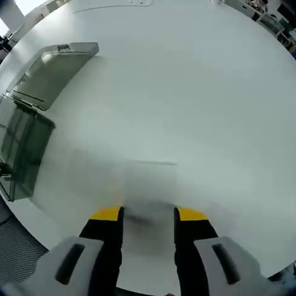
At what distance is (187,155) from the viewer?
0.432ft

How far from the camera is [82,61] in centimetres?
12.9

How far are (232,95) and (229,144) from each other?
0.243 feet

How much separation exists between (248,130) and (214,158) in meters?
0.072

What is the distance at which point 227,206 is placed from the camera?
4.81 inches

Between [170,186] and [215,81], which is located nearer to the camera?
[170,186]

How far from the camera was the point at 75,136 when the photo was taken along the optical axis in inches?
5.31

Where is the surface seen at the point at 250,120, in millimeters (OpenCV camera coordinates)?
(145, -40, 139)

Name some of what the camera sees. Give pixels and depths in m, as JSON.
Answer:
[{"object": "divider", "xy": [149, 185], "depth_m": 0.127}, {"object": "white tabletop", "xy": [195, 92], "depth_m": 0.144}]

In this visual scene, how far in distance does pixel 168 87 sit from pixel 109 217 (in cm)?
14.8

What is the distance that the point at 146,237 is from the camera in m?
0.118

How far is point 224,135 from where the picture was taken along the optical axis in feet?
0.444

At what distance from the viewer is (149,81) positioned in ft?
0.477

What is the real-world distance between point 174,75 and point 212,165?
4.74 inches

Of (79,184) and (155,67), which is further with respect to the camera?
(155,67)

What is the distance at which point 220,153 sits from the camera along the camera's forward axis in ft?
0.433

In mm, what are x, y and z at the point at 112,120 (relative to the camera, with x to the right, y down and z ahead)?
(-39, -30, 137)
